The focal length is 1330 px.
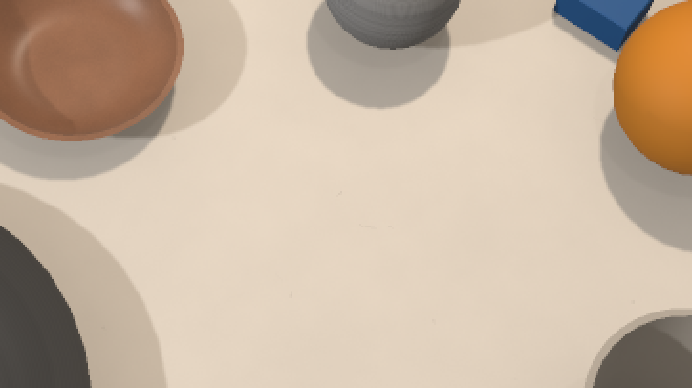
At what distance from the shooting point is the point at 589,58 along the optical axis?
653 millimetres

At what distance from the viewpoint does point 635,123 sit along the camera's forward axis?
0.592 metres

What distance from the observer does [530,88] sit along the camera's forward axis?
0.642 m

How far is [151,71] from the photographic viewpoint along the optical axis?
622mm

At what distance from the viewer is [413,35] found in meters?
0.610

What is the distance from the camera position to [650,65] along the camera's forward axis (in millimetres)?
580
